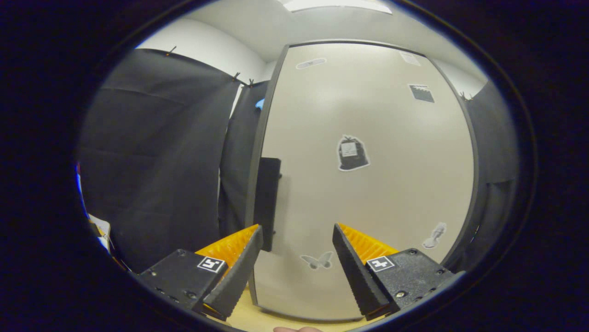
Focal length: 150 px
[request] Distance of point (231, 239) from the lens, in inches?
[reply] 4.3 in.
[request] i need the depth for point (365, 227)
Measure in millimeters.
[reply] 175 mm.
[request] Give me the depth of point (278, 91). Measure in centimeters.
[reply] 25.4 cm.
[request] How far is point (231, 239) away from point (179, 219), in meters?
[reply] 0.511 m.
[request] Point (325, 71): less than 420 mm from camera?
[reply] Yes.
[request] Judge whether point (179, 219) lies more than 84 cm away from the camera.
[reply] No.
